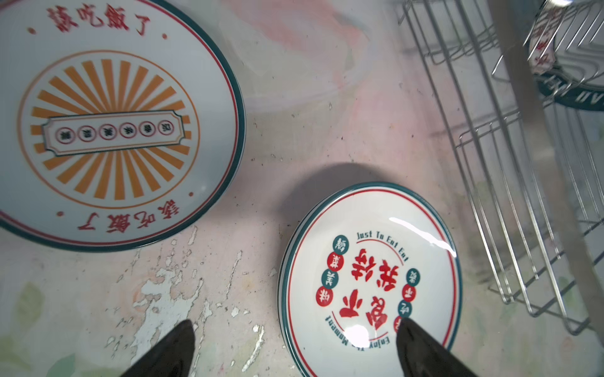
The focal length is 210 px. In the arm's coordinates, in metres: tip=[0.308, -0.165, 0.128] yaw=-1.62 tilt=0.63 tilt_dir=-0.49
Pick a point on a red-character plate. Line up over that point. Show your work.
Red-character plate: pixel (370, 267)
Where the gripper would land: (255, 273)
Offset right in the image ~ 0.119 m
Offset up in the image ~ 0.001 m
Image right, in the arm's axes = (cos(yaw), sin(yaw)) = (cos(-1.62), sin(-1.62)) = (-0.049, -0.999)
Image up, in the arm's axes = (-sin(yaw), cos(yaw)) = (0.999, -0.049)
Move = offset right * image right + offset up * image up = 0.119 * (-0.049, -0.999) + 0.001 * (0.999, -0.049) = (-0.005, -0.119) m
New position = tip + move = (0.308, -0.165) + (-0.005, -0.119) = (0.303, -0.284) m
Distance to move = sqrt((-0.005)**2 + (-0.119)**2) = 0.119 m
Lined up before moving (within 0.02 m)? 0.119 >= 0.02, so no
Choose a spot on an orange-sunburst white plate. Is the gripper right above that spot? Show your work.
Orange-sunburst white plate: pixel (122, 113)
Where the gripper would land: (255, 273)
Offset right in the image ~ -0.105 m
Offset up in the image ~ 0.123 m
Image right, in the arm's axes = (cos(yaw), sin(yaw)) = (cos(-1.62), sin(-1.62)) = (-0.049, -0.999)
Image up, in the arm's axes = (-sin(yaw), cos(yaw)) = (0.999, -0.049)
Move = offset right * image right + offset up * image up = -0.105 * (-0.049, -0.999) + 0.123 * (0.999, -0.049) = (0.128, 0.099) m
New position = tip + move = (0.308, -0.165) + (0.128, 0.099) = (0.436, -0.066) m
Distance to move = sqrt(0.128**2 + 0.099**2) = 0.162 m
Lined up (within 0.02 m)? 0.162 >= 0.02, so no
